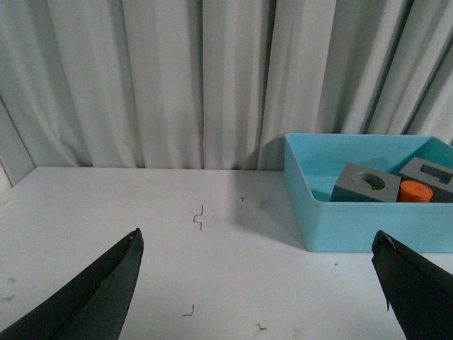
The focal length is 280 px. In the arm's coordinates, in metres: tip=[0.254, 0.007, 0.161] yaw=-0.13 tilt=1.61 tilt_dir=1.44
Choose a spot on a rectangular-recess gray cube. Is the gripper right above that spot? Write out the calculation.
Rectangular-recess gray cube: pixel (359, 183)
Where the gripper would land: below the picture
Offset right in the picture ≈ 0.214 m
Offset up in the picture ≈ 0.320 m
Picture right, in the arm's axes = (cos(yaw), sin(yaw)) = (cos(-0.13), sin(-0.13)) = (0.992, -0.130)
Picture up, in the arm's axes = (-sin(yaw), cos(yaw)) = (0.130, 0.992)
Move = offset right * picture right + offset up * picture up = 0.214 * (0.992, -0.130) + 0.320 * (0.130, 0.992) = (0.254, 0.290) m
New position = tip + move = (0.254, 0.007) + (0.254, 0.290) = (0.508, 0.297) m
Length of the move = sqrt(0.254^2 + 0.290^2) = 0.386 m
Lined up (within 0.02 m)? 0.386 >= 0.02, so no
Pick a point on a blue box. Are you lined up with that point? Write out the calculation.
Blue box: pixel (333, 226)
Where the gripper would land: below the picture
Offset right in the picture ≈ 0.148 m
Offset up in the picture ≈ 0.238 m
Picture right, in the arm's axes = (cos(yaw), sin(yaw)) = (cos(-0.13), sin(-0.13)) = (0.992, -0.130)
Picture up, in the arm's axes = (-sin(yaw), cos(yaw)) = (0.130, 0.992)
Move = offset right * picture right + offset up * picture up = 0.148 * (0.992, -0.130) + 0.238 * (0.130, 0.992) = (0.178, 0.217) m
New position = tip + move = (0.254, 0.007) + (0.178, 0.217) = (0.432, 0.224) m
Length of the move = sqrt(0.178^2 + 0.217^2) = 0.281 m
Lined up (within 0.02 m)? 0.281 >= 0.02, so no
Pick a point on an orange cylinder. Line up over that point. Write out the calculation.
Orange cylinder: pixel (413, 190)
Where the gripper would land: below the picture
Offset right in the picture ≈ 0.294 m
Offset up in the picture ≈ 0.302 m
Picture right, in the arm's axes = (cos(yaw), sin(yaw)) = (cos(-0.13), sin(-0.13)) = (0.992, -0.130)
Picture up, in the arm's axes = (-sin(yaw), cos(yaw)) = (0.130, 0.992)
Move = offset right * picture right + offset up * picture up = 0.294 * (0.992, -0.130) + 0.302 * (0.130, 0.992) = (0.331, 0.261) m
New position = tip + move = (0.254, 0.007) + (0.331, 0.261) = (0.585, 0.268) m
Length of the move = sqrt(0.331^2 + 0.261^2) = 0.422 m
Lined up to begin with (within 0.02 m)? 0.422 >= 0.02, so no
